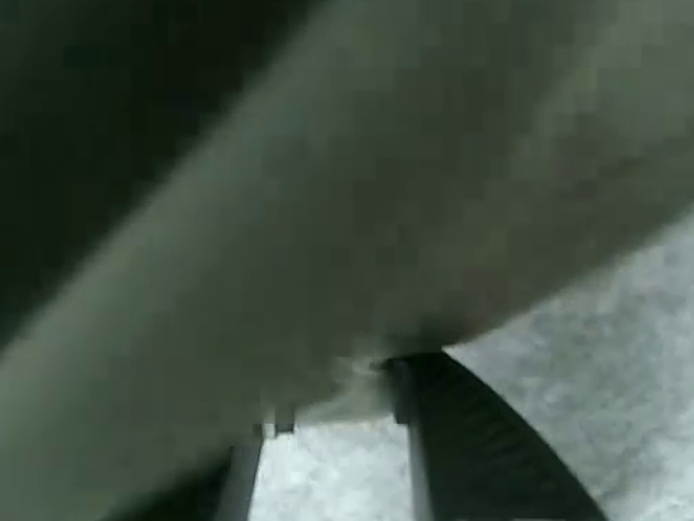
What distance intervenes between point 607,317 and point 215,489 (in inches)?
3.43

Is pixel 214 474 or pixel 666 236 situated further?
pixel 666 236

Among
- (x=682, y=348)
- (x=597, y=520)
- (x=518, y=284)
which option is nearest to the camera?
(x=597, y=520)

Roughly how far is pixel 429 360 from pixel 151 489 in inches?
2.19

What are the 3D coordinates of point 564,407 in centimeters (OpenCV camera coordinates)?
(5.0, 3.4, 14.7)

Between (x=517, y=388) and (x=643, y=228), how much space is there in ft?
0.143

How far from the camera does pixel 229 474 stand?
9.5 cm

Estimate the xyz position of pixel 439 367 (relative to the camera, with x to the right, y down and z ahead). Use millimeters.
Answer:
(17, 20, 119)

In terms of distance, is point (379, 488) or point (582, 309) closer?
point (582, 309)

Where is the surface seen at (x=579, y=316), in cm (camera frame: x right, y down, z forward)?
(4.8, 1.1, 13.2)

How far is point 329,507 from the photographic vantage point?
154 mm

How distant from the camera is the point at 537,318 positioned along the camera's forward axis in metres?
0.131

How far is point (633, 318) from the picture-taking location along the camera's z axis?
0.440ft

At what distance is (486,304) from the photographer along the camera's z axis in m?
0.121

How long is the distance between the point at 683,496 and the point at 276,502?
109mm

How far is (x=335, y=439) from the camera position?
0.465ft

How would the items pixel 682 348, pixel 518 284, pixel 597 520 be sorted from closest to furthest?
pixel 597 520 < pixel 518 284 < pixel 682 348

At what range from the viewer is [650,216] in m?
0.120

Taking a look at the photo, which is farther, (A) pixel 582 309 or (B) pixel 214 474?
(A) pixel 582 309

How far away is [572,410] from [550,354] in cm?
2.0

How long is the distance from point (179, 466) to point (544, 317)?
77 mm

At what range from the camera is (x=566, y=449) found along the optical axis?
15.5 centimetres

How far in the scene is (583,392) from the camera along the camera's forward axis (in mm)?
145
